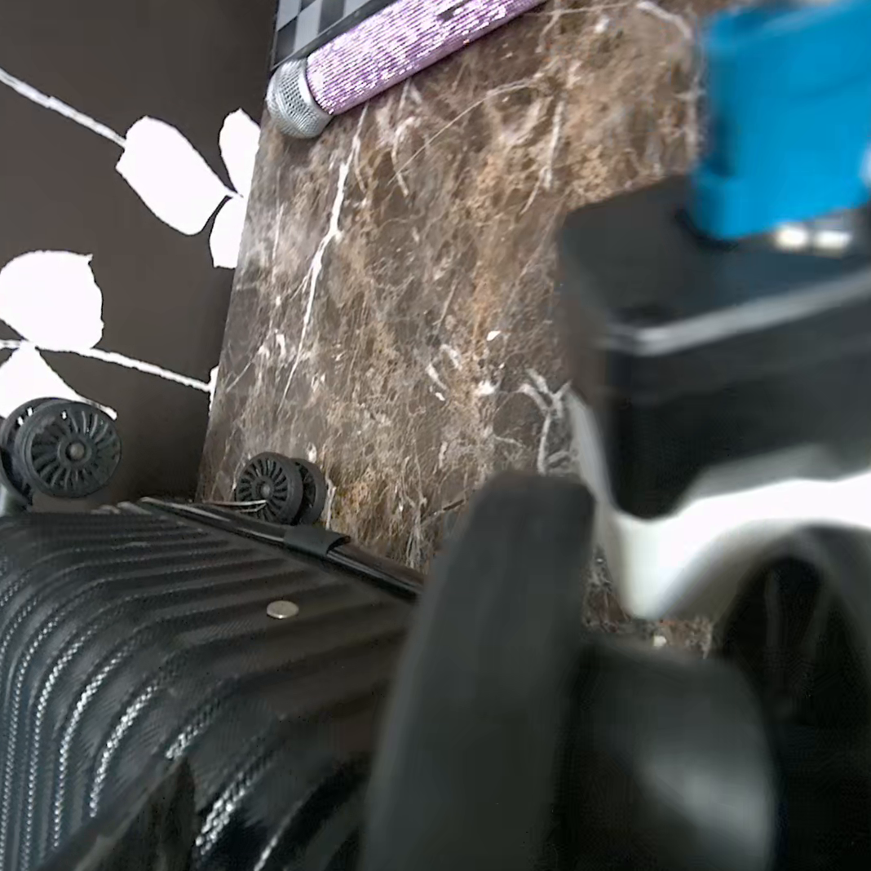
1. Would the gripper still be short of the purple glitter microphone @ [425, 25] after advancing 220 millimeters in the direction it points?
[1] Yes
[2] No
1
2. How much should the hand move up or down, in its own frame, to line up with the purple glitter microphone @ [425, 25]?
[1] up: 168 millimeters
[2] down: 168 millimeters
1
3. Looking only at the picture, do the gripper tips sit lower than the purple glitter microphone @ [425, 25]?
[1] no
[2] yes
2
